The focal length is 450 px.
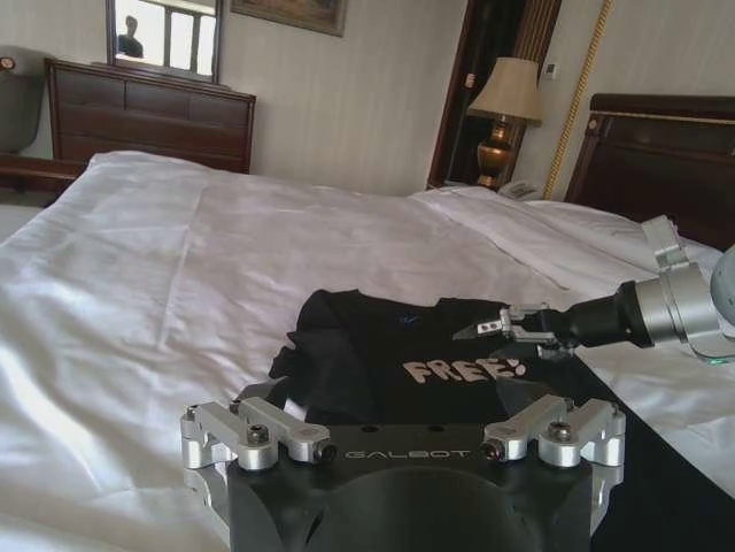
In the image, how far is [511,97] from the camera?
246.1 cm

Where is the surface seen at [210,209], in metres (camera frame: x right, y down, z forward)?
(-0.378, -0.173, 1.077)

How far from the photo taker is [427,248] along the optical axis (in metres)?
1.122

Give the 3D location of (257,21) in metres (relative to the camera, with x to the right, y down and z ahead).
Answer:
(-0.784, -1.838, 3.163)

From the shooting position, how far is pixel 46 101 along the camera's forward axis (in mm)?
2854

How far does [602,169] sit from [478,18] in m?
1.960

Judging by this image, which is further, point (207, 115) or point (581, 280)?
point (207, 115)

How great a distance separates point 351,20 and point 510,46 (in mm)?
1235

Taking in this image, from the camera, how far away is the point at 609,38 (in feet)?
7.231

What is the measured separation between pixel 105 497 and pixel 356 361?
0.274 meters

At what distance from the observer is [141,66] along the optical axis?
119.31 inches

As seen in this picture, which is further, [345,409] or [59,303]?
[59,303]

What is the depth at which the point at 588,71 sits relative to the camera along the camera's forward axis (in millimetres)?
2313

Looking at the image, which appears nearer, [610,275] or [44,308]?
[44,308]

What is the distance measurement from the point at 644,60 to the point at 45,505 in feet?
8.264

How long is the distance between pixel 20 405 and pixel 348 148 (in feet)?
11.517

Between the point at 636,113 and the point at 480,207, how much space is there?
100.1 cm

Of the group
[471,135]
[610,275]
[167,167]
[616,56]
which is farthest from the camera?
[471,135]

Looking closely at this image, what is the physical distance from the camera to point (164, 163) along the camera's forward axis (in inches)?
57.41

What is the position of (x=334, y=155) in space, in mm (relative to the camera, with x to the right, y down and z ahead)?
(-281, -1030, 3684)

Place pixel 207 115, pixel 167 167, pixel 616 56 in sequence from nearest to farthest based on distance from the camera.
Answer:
pixel 167 167
pixel 616 56
pixel 207 115

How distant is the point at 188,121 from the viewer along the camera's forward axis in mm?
2851

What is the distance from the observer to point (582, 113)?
2.344 metres
